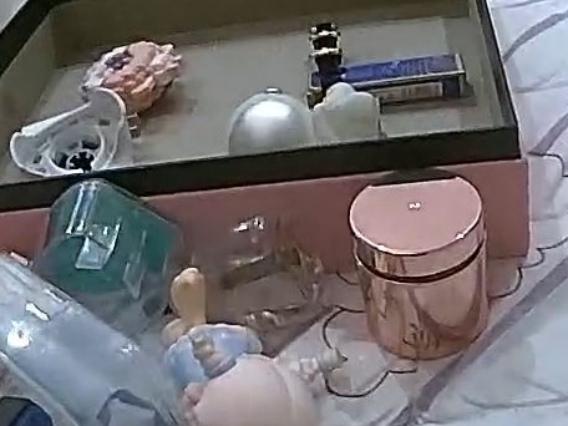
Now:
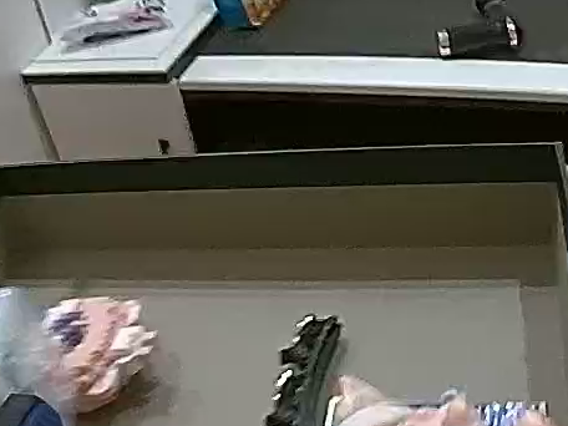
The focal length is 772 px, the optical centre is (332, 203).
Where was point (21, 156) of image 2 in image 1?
hidden
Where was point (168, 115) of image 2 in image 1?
hidden
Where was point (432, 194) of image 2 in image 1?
out of view
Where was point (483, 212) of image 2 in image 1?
out of view
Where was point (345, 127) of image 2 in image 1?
hidden
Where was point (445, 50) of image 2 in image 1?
out of view
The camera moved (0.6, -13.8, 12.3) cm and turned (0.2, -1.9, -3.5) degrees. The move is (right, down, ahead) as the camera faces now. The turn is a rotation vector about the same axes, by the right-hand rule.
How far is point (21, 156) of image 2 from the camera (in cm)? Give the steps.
Same point in image 1: hidden, so can't triangulate
Depth ≈ 126.3 cm
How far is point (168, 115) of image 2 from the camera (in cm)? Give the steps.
Same point in image 1: hidden, so can't triangulate
Depth ≈ 121.2 cm
